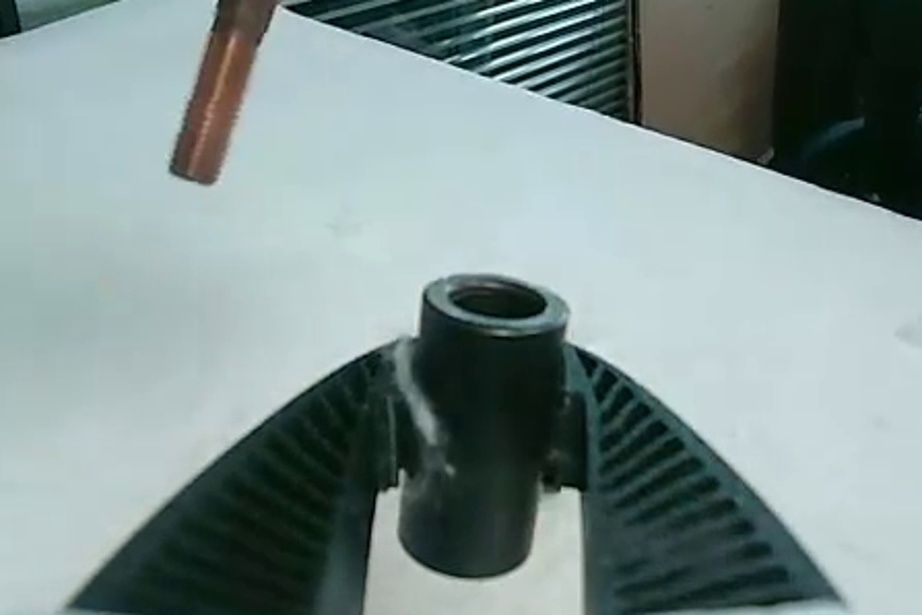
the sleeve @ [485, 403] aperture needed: 2.0 cm
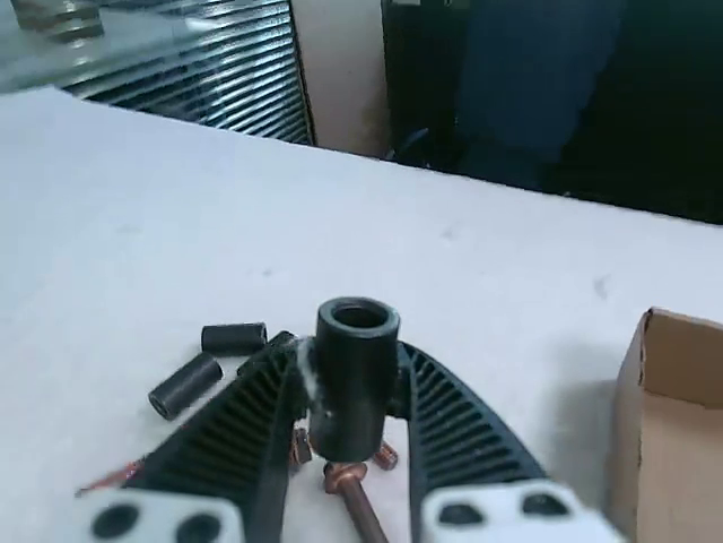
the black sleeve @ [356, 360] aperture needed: 1.9 cm
